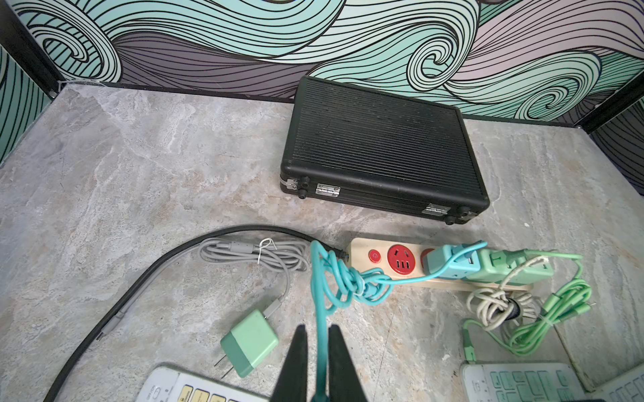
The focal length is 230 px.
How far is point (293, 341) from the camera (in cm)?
8.3
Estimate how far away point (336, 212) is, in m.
0.34
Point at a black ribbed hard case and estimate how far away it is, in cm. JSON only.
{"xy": [379, 149], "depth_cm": 33.1}
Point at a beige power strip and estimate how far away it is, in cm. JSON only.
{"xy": [370, 254], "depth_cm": 28.5}
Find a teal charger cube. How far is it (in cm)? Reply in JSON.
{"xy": [249, 342], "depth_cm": 22.7}
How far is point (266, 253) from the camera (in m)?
0.29
